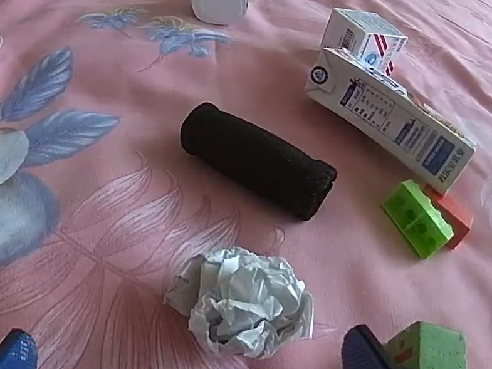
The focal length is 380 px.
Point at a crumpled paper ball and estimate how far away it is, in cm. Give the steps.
Position in the image: (241, 305)
Edges: (216, 249), (267, 357)
Size in pixels = √((267 − 216)² + (357 − 249)²) = 119 px
Physical size ≈ 4.7 cm
Depth = focal length × physical size ÷ size in pixels = 380 × 4.7 ÷ 119 = 15.0 cm
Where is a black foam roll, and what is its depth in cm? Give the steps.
Position in the image: (257, 162)
Edges: (184, 121), (324, 198)
Size in pixels = √((324 − 184)² + (198 − 121)²) = 160 px
Physical size ≈ 8.7 cm
Depth = focal length × physical size ÷ size in pixels = 380 × 8.7 ÷ 160 = 20.7 cm
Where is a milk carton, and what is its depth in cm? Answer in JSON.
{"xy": [392, 117], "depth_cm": 21.2}
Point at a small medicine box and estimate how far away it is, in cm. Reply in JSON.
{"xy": [363, 39], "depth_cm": 24.7}
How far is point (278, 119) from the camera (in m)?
0.24
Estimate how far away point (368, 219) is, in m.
0.20
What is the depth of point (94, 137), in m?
0.22
